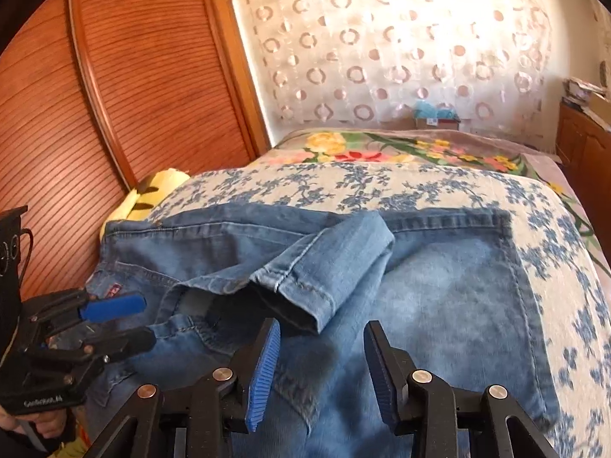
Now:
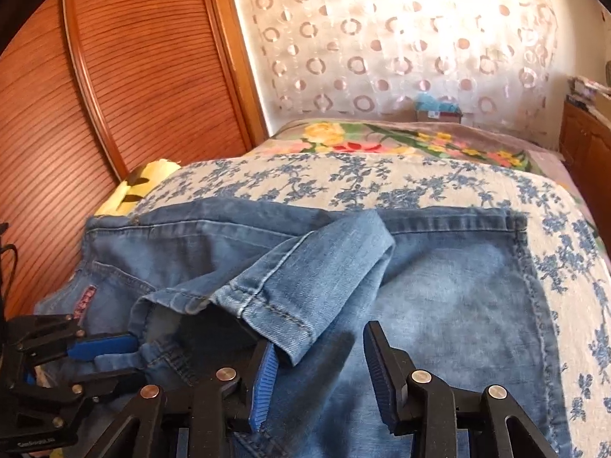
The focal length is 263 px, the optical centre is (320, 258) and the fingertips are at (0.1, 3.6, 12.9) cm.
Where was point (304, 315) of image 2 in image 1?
[326, 289]
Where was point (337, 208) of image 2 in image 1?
[344, 211]
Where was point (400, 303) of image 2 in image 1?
[401, 287]
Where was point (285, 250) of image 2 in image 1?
[306, 242]
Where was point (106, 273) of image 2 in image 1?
[130, 272]
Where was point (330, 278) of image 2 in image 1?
[345, 263]
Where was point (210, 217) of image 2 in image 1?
[233, 220]
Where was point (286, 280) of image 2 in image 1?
[310, 264]
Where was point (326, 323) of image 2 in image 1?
[342, 297]
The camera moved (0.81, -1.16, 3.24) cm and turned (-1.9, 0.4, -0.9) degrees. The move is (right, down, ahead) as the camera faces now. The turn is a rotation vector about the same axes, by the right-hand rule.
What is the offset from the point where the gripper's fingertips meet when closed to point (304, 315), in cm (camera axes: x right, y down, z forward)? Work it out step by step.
Same point in image 1: (326, 289)
Lens distortion: small
With the camera's turn undone = (326, 289) rotated by (1.9, -0.4, 0.9) degrees = (324, 280)
Shift in y = 280 - 315 = -35 px
Pixels from centre = 280 - 258 = 22 px
Depth = (focal length * move down - pixels from centre * move ahead) / shift = (263 * (-1.16) - 22 * 3.24) / (-35) = (-305.08 - 71.28) / (-35) = -376.36 / (-35) = 10.8 cm
Right of the camera = (x - centre x) * depth / focal length = (304 - 320) * 10.8 / 263 = -0.7 cm
Down from the camera = (y - centre y) * depth / focal length = (315 - 258) * 10.8 / 263 = 2.3 cm
From the fingertips = (right, down, depth) - fingertips = (-0.7, 2.3, 10.8) - (0.1, 3.6, 12.9) = (-0.8, -1.3, -2.1) cm
Between the fingers? maybe
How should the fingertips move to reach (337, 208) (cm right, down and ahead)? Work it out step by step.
Same point in image 1: (344, 211)
Lens distortion: small
With the camera's turn undone = (344, 211) rotated by (1.9, -0.4, 0.9) degrees = (343, 202)
Shift in x = 343 - 337 = 6 px, too small to triangulate
Estimated depth ~ 26.0 cm
Right of the camera = (x - centre x) * depth / focal length = (337 - 320) * 26.0 / 263 = 1.7 cm
Down from the camera = (y - centre y) * depth / focal length = (208 - 258) * 26.0 / 263 = -4.9 cm
From the fingertips = (right, down, depth) - fingertips = (1.7, -4.9, 26.0) - (0.1, 3.6, 12.9) = (1.6, -8.5, 13.1) cm
Between the fingers? no
